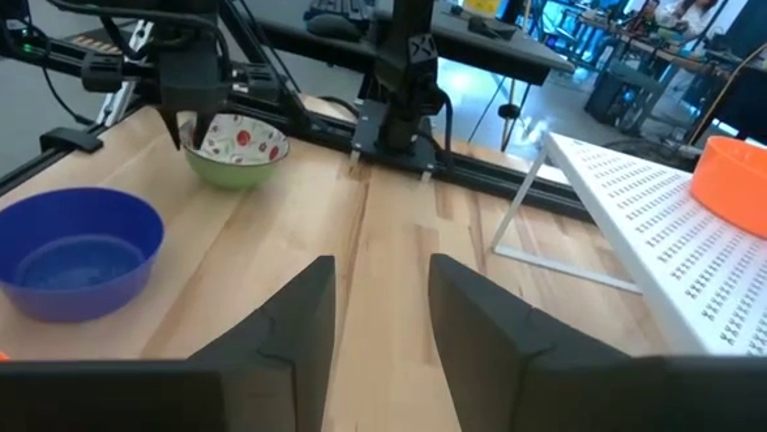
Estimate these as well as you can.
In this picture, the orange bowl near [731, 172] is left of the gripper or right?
Right.
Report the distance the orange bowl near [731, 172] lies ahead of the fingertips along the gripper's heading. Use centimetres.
~24.3 centimetres.
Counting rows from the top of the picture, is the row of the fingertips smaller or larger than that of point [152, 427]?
Smaller.
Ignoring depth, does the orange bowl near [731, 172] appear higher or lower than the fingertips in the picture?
Higher.
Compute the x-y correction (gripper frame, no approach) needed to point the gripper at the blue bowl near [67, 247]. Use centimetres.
Left by 24.6 centimetres, then down by 10.5 centimetres.
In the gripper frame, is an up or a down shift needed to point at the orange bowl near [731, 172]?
Down.
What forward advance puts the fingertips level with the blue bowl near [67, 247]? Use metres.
~0.221 metres.
